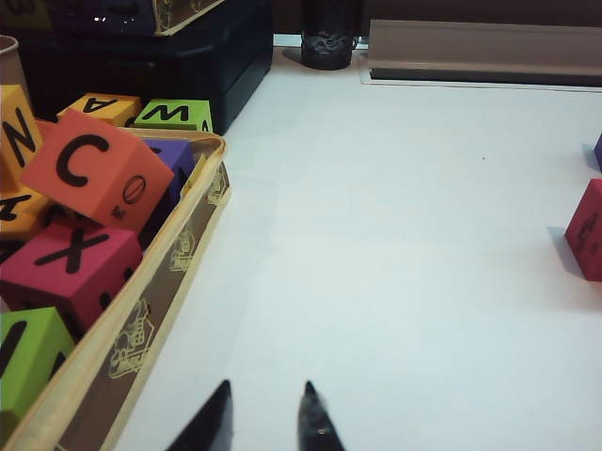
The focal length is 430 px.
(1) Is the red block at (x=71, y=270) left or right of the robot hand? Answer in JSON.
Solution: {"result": "left"}
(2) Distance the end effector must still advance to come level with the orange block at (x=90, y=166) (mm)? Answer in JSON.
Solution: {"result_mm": 153}
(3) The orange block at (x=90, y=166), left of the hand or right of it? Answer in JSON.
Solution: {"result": "left"}
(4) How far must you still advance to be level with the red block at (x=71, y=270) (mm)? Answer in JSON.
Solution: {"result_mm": 108}
